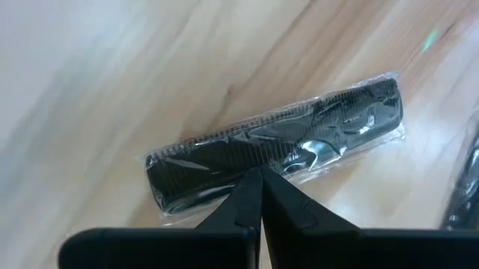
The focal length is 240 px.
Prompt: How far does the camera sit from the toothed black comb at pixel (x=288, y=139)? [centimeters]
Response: Around 10.0cm.

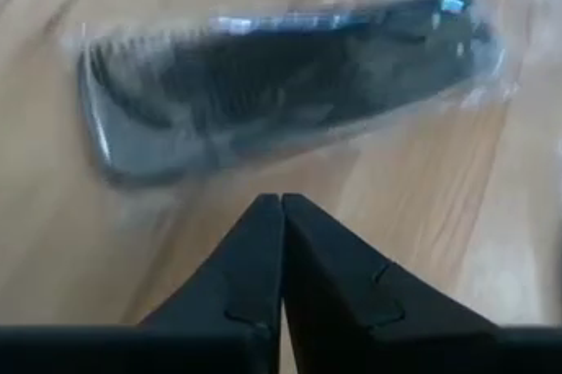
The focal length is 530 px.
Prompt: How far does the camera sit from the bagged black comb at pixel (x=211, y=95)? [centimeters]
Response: Around 11.6cm.

